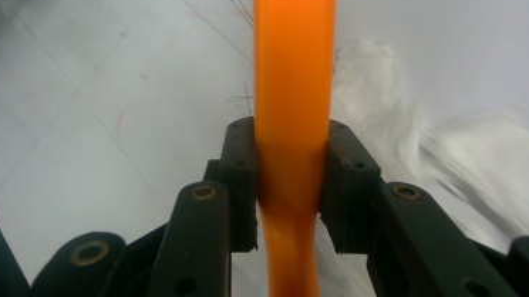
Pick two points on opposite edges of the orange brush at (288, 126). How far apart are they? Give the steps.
Real span ≈ 2.1 cm
Edges: (255, 126), (327, 126)
Span in the image = 327 - 255 = 72 px
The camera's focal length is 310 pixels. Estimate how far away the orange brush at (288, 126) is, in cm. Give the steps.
Depth = focal length × real span / span in the image = 310 × 2.1 / 72 = 9.0 cm
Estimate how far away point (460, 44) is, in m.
0.136
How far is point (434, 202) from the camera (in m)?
0.068
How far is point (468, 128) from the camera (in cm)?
13.1
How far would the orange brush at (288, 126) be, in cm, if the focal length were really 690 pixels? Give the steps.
Depth = focal length × real span / span in the image = 690 × 2.1 / 72 = 20.1 cm
